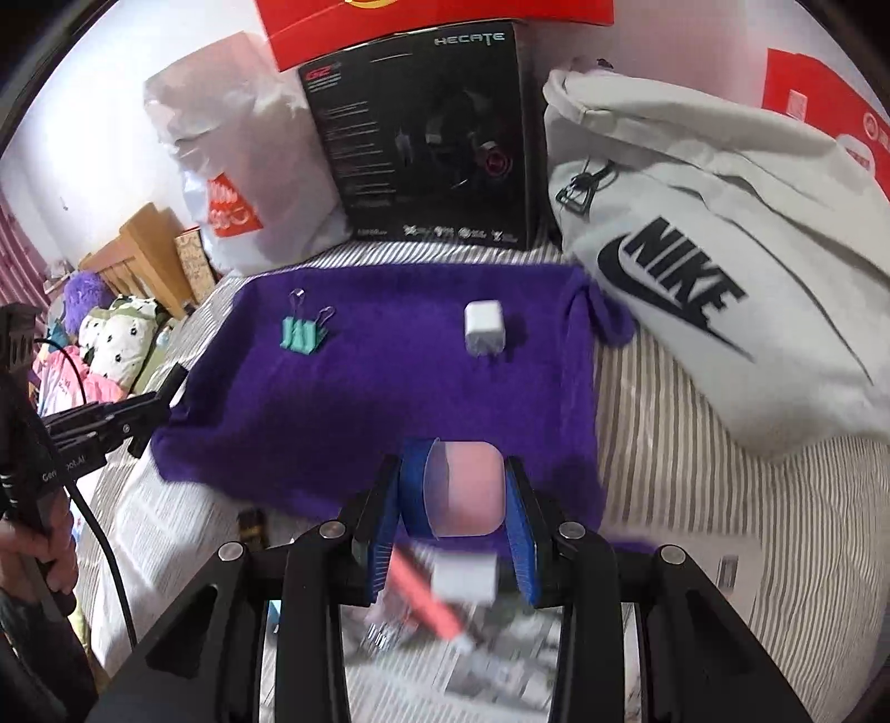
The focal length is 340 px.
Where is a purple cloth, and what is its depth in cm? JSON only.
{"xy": [390, 390], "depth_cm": 24.7}
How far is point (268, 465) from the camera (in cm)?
22.3
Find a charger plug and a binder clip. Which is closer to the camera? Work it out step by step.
Charger plug: pixel (483, 328), depth ≈ 23.5 cm
Binder clip: pixel (305, 332), depth ≈ 27.7 cm
Comparison: 23.5 < 27.7
Answer: charger plug
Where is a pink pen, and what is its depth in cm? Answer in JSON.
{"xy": [429, 595], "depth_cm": 15.8}
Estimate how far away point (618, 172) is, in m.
0.21
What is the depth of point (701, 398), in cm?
20.7
